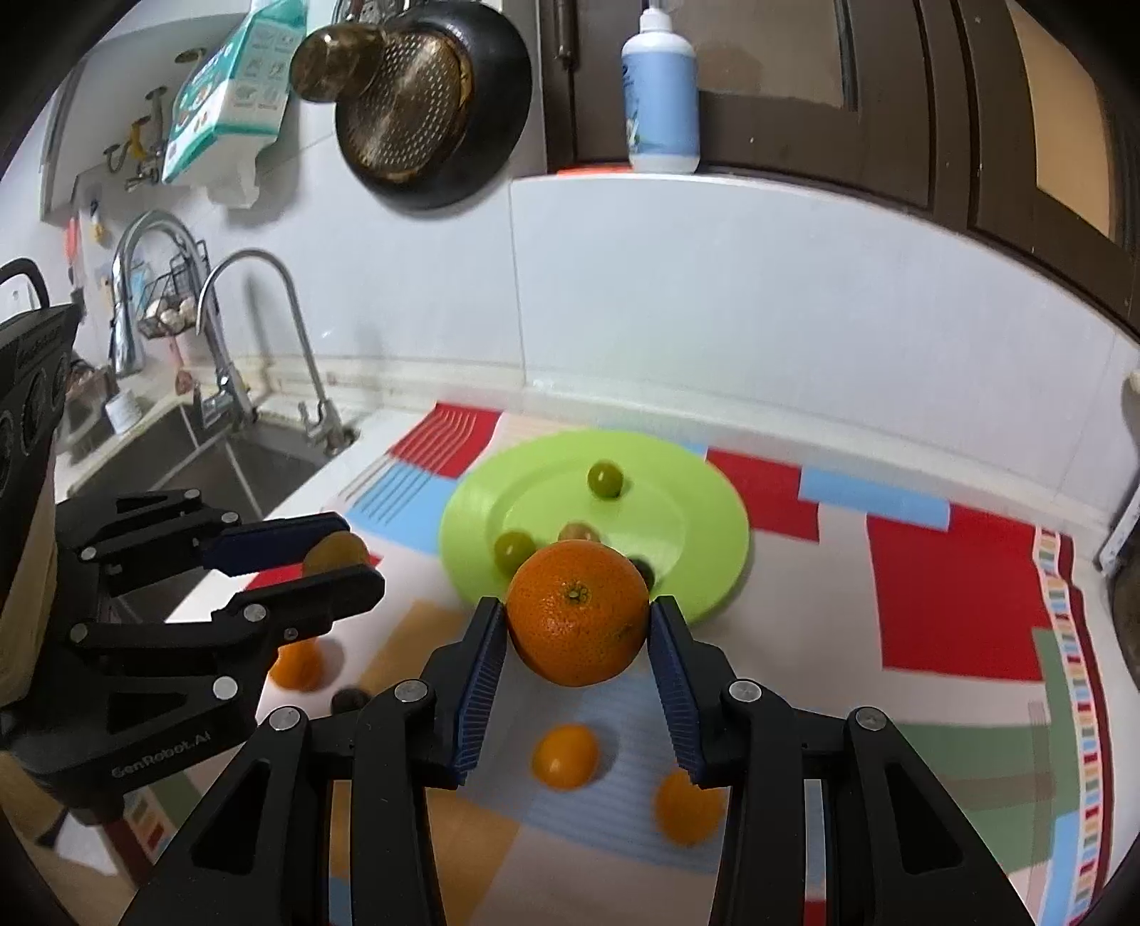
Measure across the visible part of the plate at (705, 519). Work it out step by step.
Physical span ≈ 22.3 cm
Edges: (445, 507), (752, 538)
Span in the image = sqrt((752 - 445)^2 + (538 - 507)^2) = 309 px
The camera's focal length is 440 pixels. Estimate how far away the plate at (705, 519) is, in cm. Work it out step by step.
Depth = focal length * physical span / span in the image = 440 * 22.3 / 309 = 31.8 cm
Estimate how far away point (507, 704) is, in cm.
21.7
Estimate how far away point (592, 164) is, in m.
0.324
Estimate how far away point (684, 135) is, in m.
0.248
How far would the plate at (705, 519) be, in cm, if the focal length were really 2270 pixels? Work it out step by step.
Depth = focal length * physical span / span in the image = 2270 * 22.3 / 309 = 163.8 cm
